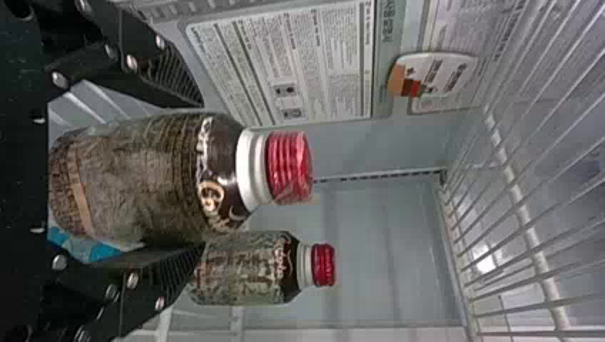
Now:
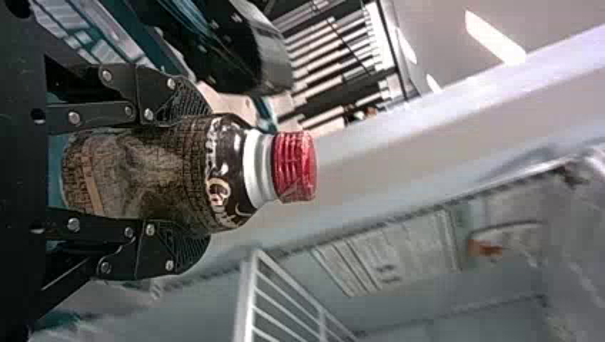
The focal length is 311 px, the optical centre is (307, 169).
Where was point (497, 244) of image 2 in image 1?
[422, 80]
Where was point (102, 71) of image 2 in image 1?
moved
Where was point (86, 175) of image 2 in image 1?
moved
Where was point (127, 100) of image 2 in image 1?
moved
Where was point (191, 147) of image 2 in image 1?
moved
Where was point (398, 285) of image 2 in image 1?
[299, 124]
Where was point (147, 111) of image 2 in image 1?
moved
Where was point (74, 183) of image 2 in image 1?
moved
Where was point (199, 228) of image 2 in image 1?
on the gripper
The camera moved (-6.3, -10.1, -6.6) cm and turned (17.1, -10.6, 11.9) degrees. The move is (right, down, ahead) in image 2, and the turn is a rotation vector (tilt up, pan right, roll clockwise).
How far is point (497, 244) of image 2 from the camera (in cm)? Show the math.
Match in image 1: (422, 80)
Lens distortion: small
Without the rotation = (422, 80) rotated by (-17.1, 10.6, -11.9) degrees = (472, 143)
Parallax in y = 143 - 244 = -101 px
Pixels from centre = 143 - 169 = -26 px
Depth = (focal length × move down - pixels from centre × move ahead) / parallax = (311 × (-10.1) - (-26) × (-6.6)) / (-101) = (-3141.1 - 171.6) / (-101) = -3312.7 / (-101) = 32.8 cm
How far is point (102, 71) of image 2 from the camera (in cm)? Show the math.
Match in image 1: it moved, so can't triangulate
Depth ≈ 11.2 cm
